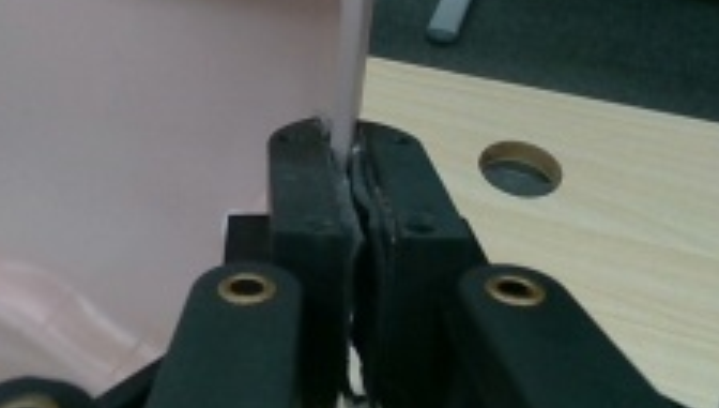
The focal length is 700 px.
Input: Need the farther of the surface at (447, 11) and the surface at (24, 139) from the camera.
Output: surface at (447, 11)
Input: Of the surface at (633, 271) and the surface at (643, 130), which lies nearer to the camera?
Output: surface at (633, 271)
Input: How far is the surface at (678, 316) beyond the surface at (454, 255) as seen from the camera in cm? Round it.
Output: 30
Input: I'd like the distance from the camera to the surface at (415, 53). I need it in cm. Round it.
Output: 154
